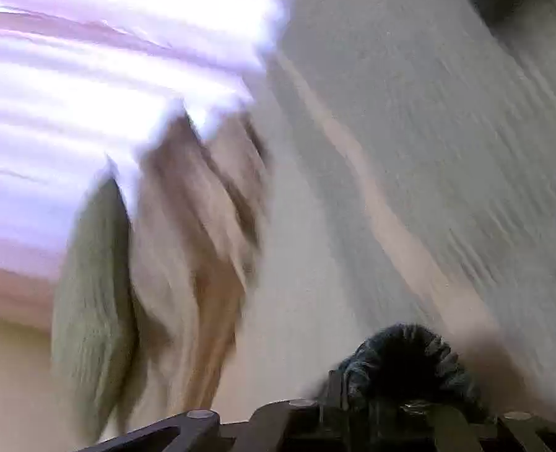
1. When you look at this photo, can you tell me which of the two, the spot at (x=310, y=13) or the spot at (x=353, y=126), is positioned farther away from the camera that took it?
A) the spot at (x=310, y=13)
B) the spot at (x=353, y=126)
A
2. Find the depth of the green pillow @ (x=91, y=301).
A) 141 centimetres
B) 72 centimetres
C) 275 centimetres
B
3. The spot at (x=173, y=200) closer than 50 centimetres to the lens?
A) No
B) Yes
A
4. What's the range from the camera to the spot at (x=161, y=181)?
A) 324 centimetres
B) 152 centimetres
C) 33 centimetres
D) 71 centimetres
D
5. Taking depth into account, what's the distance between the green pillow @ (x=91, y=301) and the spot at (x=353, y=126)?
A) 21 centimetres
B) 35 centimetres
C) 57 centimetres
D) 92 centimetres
C
